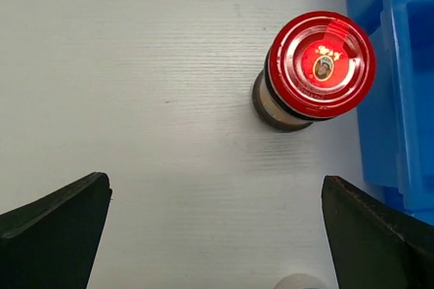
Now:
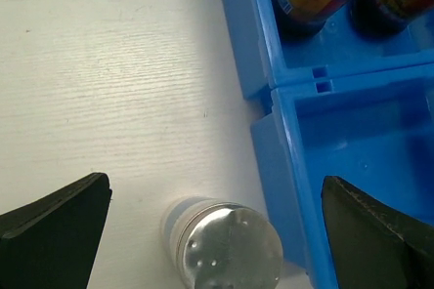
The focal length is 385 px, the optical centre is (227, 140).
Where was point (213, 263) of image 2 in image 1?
out of view
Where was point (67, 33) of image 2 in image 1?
[202, 106]
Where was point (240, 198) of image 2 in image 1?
hidden
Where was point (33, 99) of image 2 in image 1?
[166, 166]
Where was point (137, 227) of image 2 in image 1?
out of view
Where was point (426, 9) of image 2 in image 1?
out of view
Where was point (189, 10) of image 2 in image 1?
hidden
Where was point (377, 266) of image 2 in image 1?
on the gripper
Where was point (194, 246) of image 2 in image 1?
out of view
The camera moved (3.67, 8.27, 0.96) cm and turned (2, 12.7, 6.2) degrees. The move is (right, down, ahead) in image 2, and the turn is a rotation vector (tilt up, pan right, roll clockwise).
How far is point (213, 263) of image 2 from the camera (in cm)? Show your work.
Match in image 1: out of view, so can't triangulate
Depth by eye ≈ 20.0 cm
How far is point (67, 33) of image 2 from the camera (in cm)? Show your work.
Match in image 1: (202, 106)
Lens distortion: small
Without the rotation = (202, 106) rotated by (-2, -12.7, -6.2) degrees = (111, 126)
Shift in y = 126 − 33 = 93 px
Pixels from centre = 126 − 140 = -14 px
Depth = (focal length × move down − pixels from centre × move ahead) / shift = (385 × 8.27 − (-14) × 0.96) / 93 = (3183.95 − (-13.44)) / 93 = 3197.39 / 93 = 34.4 cm
